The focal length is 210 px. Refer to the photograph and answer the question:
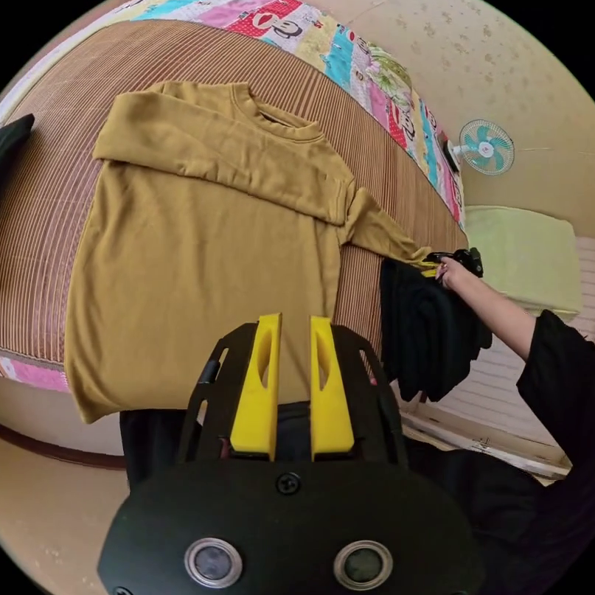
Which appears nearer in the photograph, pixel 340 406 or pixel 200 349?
pixel 340 406

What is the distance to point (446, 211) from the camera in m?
0.83

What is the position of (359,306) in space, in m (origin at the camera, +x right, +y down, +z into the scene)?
(0.139, 0.018, 0.454)

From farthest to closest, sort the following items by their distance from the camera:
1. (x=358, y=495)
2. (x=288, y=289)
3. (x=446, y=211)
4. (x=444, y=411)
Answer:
(x=444, y=411), (x=446, y=211), (x=288, y=289), (x=358, y=495)

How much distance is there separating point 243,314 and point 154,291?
12.8 centimetres

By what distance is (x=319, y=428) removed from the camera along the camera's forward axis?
6.2 centimetres

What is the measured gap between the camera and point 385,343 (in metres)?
0.50

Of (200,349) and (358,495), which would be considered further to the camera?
(200,349)

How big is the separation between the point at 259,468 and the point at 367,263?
48.1 centimetres

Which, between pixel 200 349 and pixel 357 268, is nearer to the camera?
pixel 200 349

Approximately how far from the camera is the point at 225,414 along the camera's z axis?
65 mm

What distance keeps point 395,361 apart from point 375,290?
20.3 centimetres

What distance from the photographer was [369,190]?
48.6 cm

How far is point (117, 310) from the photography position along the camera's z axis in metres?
0.20

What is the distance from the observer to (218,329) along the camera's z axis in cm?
27.5

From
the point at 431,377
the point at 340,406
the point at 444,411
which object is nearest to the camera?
the point at 340,406

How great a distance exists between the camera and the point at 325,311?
1.242ft

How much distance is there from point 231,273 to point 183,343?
0.12 meters

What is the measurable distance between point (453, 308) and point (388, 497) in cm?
54.3

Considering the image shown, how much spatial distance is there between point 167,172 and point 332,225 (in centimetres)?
29.4

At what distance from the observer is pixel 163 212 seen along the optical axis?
23.4 centimetres

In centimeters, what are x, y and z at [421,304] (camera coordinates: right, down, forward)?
(31.5, 1.2, 47.6)

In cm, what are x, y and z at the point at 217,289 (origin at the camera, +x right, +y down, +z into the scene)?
(-11.0, -1.3, 27.7)
